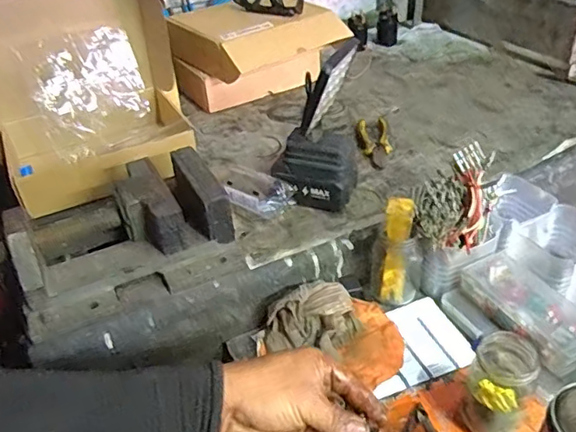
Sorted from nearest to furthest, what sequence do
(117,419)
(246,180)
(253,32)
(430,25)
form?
(117,419) → (246,180) → (253,32) → (430,25)

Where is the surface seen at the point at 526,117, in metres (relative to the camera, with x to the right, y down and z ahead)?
(0.432, -0.178, 0.968)

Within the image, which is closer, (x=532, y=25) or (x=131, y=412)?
(x=131, y=412)

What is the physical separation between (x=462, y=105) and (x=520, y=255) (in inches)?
16.68

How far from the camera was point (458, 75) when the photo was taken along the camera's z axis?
3.676 ft

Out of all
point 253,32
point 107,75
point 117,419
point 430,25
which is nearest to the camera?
point 117,419

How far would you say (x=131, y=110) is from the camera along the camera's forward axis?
0.893 meters

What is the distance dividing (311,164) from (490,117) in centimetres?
42.7

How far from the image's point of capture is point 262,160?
870 mm

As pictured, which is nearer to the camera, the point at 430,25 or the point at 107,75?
the point at 107,75

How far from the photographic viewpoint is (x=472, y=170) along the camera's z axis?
67.9cm

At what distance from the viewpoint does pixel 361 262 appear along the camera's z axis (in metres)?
0.726

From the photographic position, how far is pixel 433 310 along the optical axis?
688 millimetres

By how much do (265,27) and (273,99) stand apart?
0.479 feet

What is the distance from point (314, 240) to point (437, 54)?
730 mm

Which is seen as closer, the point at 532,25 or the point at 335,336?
the point at 335,336

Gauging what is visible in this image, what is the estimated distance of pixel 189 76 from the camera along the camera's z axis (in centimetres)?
101.1

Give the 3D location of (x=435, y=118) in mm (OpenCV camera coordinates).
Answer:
(270, -178, 976)

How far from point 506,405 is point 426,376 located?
0.346ft

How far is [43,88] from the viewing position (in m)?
0.796

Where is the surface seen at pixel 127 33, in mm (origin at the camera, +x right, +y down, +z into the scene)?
(-260, -295, 854)

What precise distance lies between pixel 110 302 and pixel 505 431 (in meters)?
0.447

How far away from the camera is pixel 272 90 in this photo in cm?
106.5
